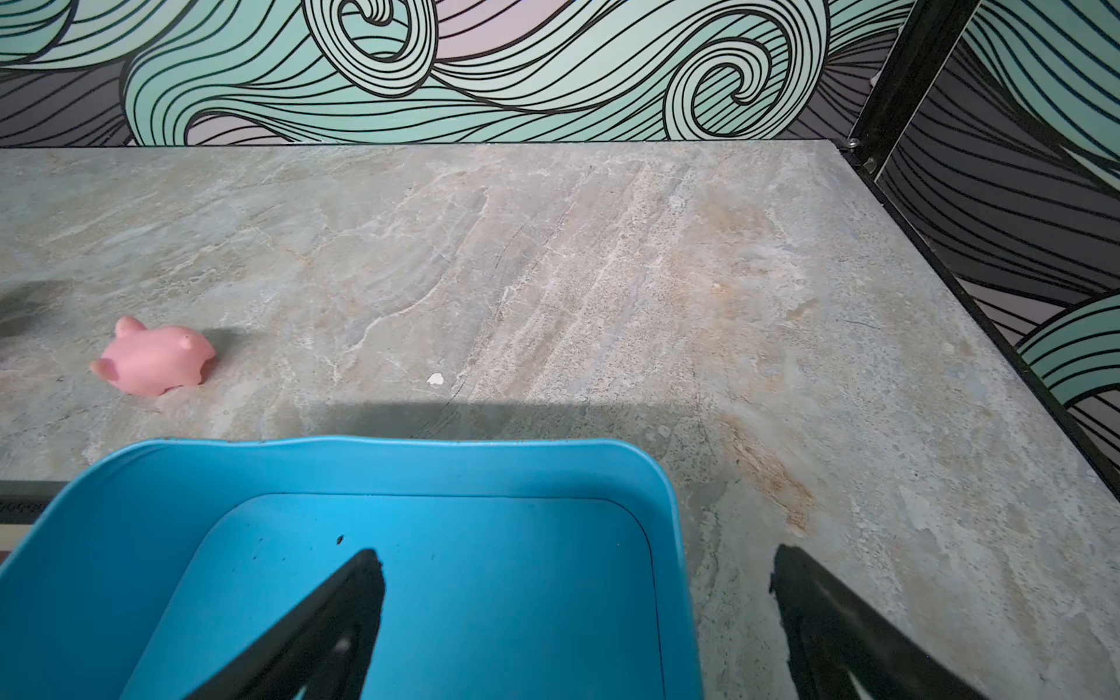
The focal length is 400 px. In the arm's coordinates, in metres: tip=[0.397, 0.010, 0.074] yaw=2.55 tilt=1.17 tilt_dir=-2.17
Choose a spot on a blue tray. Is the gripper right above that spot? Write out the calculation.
Blue tray: pixel (364, 466)
Going straight down, the gripper lands at: (569, 616)
Gap right in the image ≈ -0.076 m
Gap up in the image ≈ 0.039 m
Image right, in the arm's axes = (cos(yaw), sin(yaw)) = (cos(2.55), sin(2.55)) = (-0.830, 0.558)
Image up, in the arm's axes = (-sin(yaw), cos(yaw)) = (-0.558, -0.830)
Move = gap right × image right + gap up × image up = -0.076 × (-0.830, 0.558) + 0.039 × (-0.558, -0.830) = (0.041, -0.075) m
Target = tip + move = (0.397, 0.010) + (0.041, -0.075) = (0.438, -0.065) m
Length of the move = √(0.041² + (-0.075)²) = 0.085 m
Lined up (within 0.02 m)? 0.085 ≥ 0.02, so no
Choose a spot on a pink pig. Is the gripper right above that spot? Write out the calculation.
Pink pig: pixel (154, 361)
Going straight down, the gripper lands at: (569, 616)
Gap right in the image ≈ -0.204 m
Gap up in the image ≈ 0.099 m
Image right, in the arm's axes = (cos(yaw), sin(yaw)) = (cos(2.55), sin(2.55)) = (-0.830, 0.558)
Image up, in the arm's axes = (-sin(yaw), cos(yaw)) = (-0.558, -0.830)
Move = gap right × image right + gap up × image up = -0.204 × (-0.830, 0.558) + 0.099 × (-0.558, -0.830) = (0.114, -0.196) m
Target = tip + move = (0.397, 0.010) + (0.114, -0.196) = (0.511, -0.186) m
Length of the move = √(0.114² + (-0.196)²) = 0.227 m
Lined up (within 0.02 m)? 0.227 ≥ 0.02, so no
